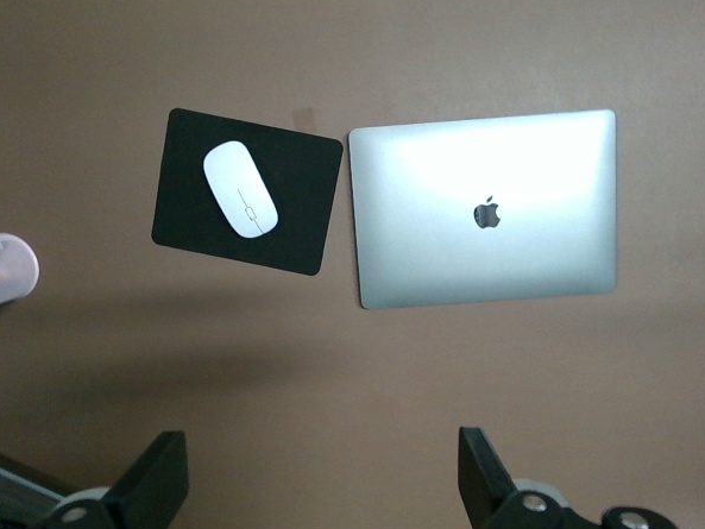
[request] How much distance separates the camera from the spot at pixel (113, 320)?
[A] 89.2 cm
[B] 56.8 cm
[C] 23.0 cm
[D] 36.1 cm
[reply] B
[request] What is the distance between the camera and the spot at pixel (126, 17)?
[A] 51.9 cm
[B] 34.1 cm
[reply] A
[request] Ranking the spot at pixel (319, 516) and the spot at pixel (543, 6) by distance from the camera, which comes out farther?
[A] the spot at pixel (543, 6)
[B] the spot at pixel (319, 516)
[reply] B
